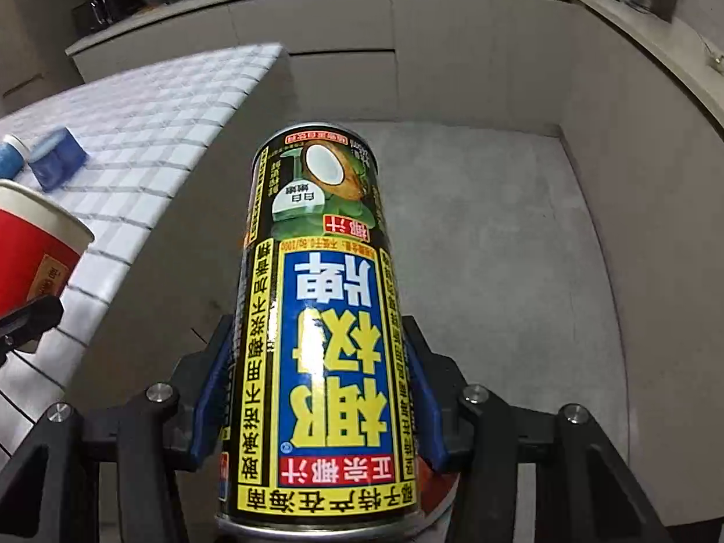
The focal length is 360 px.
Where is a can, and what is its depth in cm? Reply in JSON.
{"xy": [316, 438], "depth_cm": 6.9}
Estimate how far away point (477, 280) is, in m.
1.13
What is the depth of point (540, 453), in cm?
5.8
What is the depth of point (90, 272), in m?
0.26
